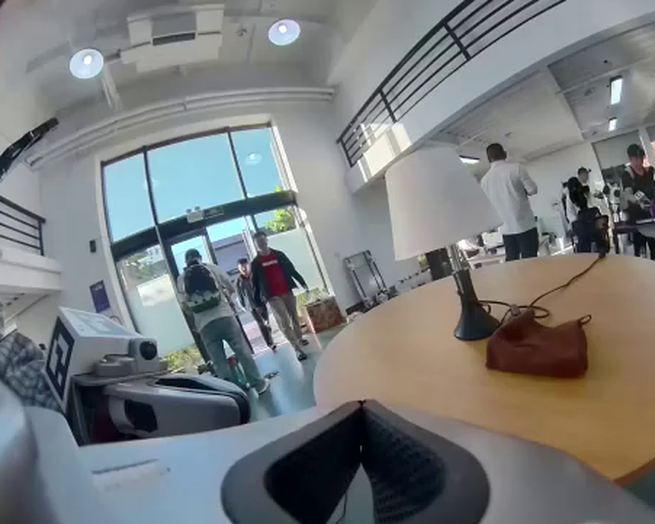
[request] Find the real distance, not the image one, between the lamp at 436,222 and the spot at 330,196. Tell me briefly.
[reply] 14 feet
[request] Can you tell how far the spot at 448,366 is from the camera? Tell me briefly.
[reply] Roughly 1 foot.
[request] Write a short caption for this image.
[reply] People come and go in a sunny lobby with tall windows and an upper-level railing.
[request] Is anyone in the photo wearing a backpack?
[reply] Yes, a person near the glass doors is wearing one.
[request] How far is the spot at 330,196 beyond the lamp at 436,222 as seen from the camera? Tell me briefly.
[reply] 13 feet farther.
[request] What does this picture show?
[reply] It shows a bright, high-ceilinged indoor space with a round wooden table in the foreground, people walking near tall glass doors, and others standing in the background.
